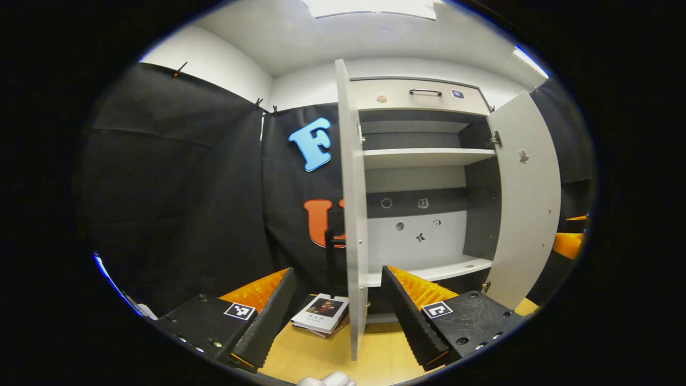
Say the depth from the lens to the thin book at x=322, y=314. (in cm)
48.7 cm.

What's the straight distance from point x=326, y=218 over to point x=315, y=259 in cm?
25.3 cm.

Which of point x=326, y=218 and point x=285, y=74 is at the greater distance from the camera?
Point x=285, y=74.

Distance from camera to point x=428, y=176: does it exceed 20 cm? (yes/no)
Yes.

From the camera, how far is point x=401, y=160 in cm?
46.2 cm.

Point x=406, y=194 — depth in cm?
61.9 cm.

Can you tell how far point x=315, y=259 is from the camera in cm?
82.3 cm.

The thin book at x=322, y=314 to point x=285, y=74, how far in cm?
211.6 cm.

